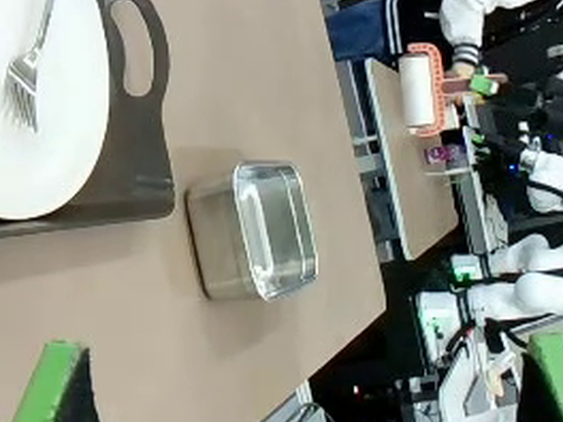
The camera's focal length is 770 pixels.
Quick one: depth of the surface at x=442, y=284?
2.422 metres
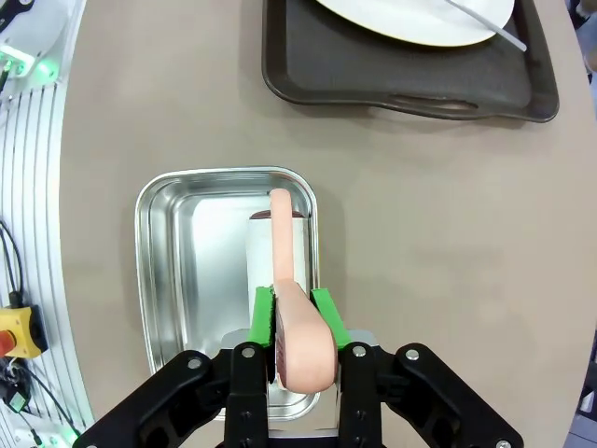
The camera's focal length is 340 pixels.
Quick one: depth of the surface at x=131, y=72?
0.267 metres
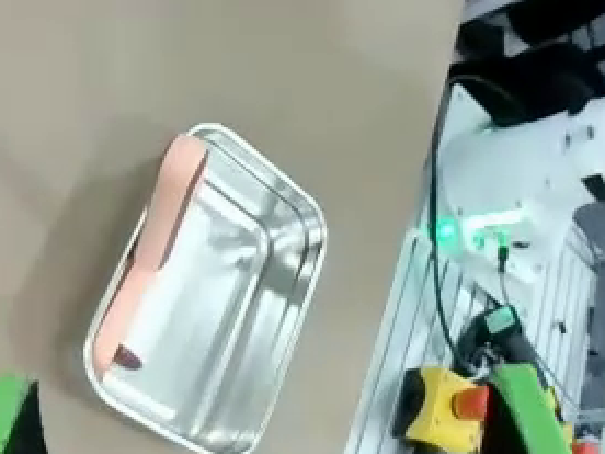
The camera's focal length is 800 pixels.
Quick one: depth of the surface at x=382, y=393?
0.832 metres
